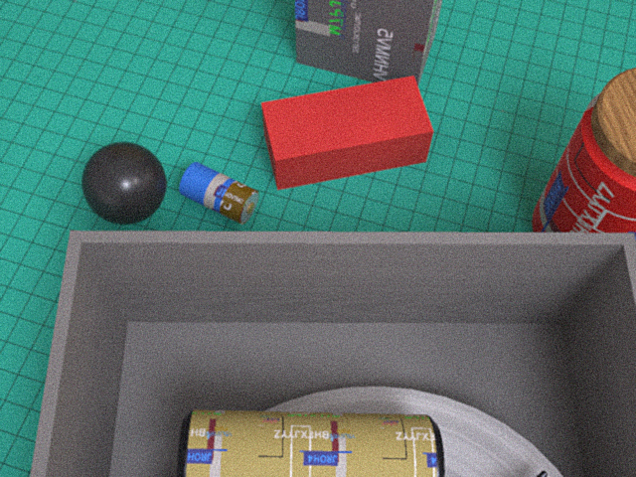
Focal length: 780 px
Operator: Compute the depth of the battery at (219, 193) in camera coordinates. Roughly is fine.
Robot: 535 mm
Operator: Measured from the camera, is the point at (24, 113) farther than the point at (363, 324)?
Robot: Yes
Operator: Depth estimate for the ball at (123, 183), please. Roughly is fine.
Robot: 506 mm
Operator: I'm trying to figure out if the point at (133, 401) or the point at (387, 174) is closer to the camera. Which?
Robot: The point at (133, 401)
